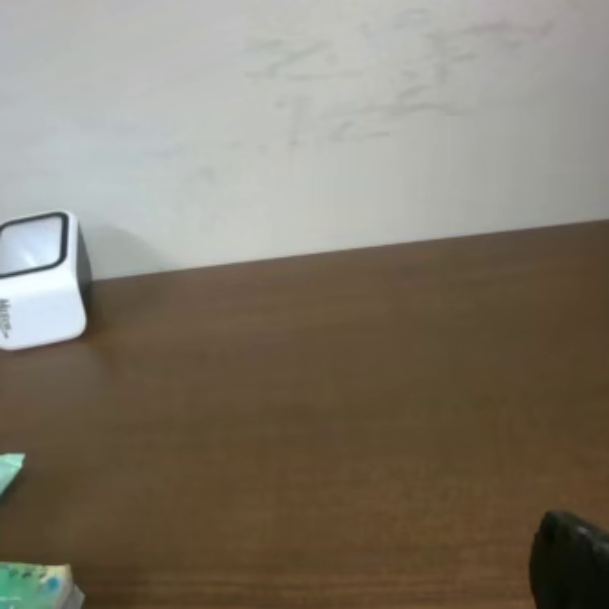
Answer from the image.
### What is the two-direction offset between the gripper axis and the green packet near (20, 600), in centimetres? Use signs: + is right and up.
-10.0, -15.3

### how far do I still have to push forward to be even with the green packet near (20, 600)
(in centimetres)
11.7

